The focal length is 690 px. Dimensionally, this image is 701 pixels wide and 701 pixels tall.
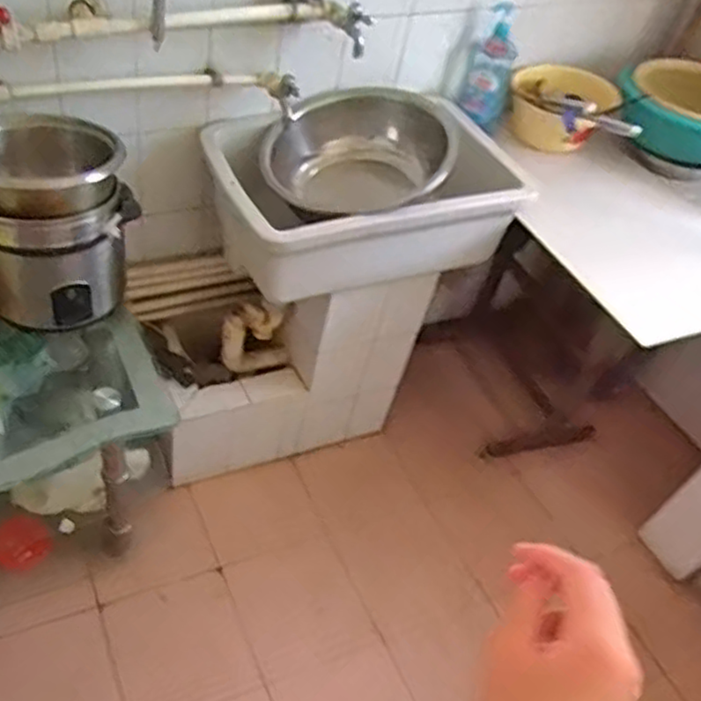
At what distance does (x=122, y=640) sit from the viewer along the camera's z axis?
1.369m

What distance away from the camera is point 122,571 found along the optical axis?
4.717 ft

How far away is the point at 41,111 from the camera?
123.0 cm

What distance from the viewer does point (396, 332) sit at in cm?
162.2

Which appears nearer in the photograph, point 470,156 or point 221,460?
point 470,156

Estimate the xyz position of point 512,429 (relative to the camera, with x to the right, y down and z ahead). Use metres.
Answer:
(0.432, 0.224, 1.970)

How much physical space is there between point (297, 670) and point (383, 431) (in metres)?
0.722

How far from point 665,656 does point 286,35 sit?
1601 millimetres

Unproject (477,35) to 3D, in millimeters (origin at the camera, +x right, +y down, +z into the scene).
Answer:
(252, -647, 1554)

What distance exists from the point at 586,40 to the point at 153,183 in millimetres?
1024

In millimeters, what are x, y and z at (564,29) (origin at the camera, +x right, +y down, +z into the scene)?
(453, -694, 1662)

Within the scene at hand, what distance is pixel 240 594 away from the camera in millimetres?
1509

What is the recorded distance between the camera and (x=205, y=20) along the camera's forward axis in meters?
1.247

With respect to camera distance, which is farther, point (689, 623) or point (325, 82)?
point (689, 623)

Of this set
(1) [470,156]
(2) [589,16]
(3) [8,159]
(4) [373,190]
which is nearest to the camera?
(3) [8,159]

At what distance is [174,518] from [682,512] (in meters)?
1.176

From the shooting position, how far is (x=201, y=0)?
1.236 m

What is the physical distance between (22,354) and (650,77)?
1404 mm

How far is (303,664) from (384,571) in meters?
0.296

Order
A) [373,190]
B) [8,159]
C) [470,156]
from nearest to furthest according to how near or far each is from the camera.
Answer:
1. [8,159]
2. [470,156]
3. [373,190]

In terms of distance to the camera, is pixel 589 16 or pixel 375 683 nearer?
pixel 375 683

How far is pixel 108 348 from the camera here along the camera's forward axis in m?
1.340

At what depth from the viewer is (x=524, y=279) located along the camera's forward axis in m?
2.097
